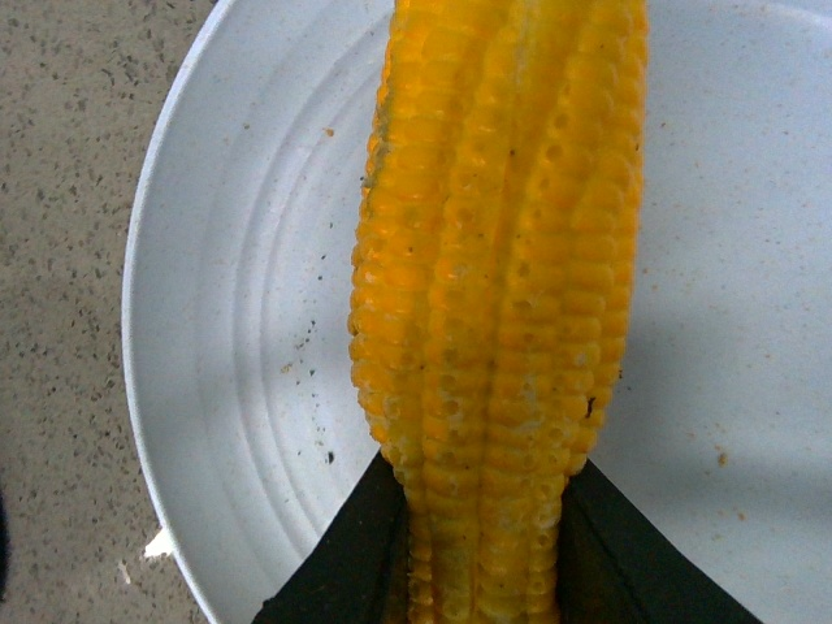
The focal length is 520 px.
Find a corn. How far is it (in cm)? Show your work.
Position in the image: (495, 252)
Edges: (353, 294), (626, 320)
Size in pixels = √((626 - 353)² + (320 - 294)²) = 274 px
Actual size ≈ 4.0 cm
Depth = focal length × actual size / size in pixels = 520 × 4.0 / 274 = 7.6 cm
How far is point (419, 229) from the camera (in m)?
0.071
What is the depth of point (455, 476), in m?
0.074
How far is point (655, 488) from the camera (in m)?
0.122
